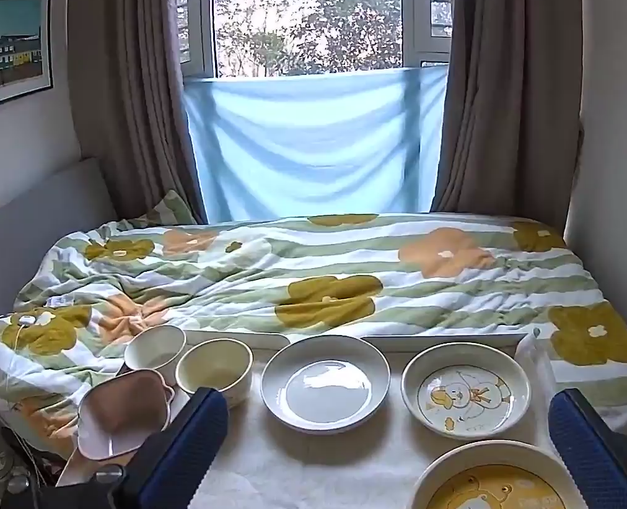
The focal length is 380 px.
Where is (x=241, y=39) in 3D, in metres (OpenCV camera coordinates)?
(-0.368, -0.969, 1.517)

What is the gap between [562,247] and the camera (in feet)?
3.657

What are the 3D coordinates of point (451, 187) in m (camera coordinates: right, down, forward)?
(0.551, -0.278, 1.460)

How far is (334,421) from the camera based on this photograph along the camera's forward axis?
18.07 inches

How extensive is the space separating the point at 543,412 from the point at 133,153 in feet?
5.995

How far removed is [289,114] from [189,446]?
166.6cm

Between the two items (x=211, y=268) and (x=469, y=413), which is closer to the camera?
(x=469, y=413)

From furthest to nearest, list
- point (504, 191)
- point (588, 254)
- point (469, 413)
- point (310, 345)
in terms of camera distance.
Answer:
1. point (504, 191)
2. point (588, 254)
3. point (310, 345)
4. point (469, 413)

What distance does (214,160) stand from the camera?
1.754 metres

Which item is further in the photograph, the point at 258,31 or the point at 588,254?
the point at 258,31

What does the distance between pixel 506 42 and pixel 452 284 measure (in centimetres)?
96.6

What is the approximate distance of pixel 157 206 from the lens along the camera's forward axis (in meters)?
1.733

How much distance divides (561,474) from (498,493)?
0.074 m

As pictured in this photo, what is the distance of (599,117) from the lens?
100.8 cm

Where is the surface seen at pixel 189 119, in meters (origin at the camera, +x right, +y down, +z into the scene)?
(-0.607, -0.641, 1.672)

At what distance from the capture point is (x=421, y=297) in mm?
982

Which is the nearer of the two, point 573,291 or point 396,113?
point 573,291

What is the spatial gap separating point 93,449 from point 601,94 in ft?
5.389

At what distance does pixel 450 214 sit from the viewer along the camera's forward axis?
54.97 inches

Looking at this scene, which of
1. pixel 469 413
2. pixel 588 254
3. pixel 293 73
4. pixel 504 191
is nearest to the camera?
pixel 469 413

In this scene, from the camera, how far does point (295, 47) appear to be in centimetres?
150.6

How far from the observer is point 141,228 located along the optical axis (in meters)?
1.612

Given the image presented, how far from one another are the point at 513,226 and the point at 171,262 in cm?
124.2
